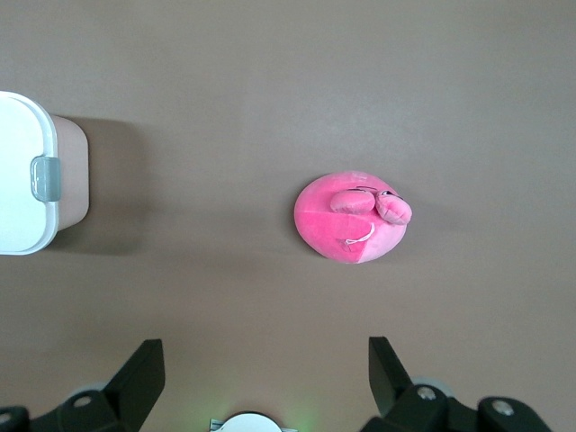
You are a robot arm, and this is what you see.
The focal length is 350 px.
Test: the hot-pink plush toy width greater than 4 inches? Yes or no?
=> yes
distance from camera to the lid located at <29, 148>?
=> 19.2 inches
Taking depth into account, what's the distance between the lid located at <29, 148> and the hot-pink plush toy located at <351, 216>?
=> 18.4 inches
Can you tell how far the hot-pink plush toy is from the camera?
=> 20.0 inches
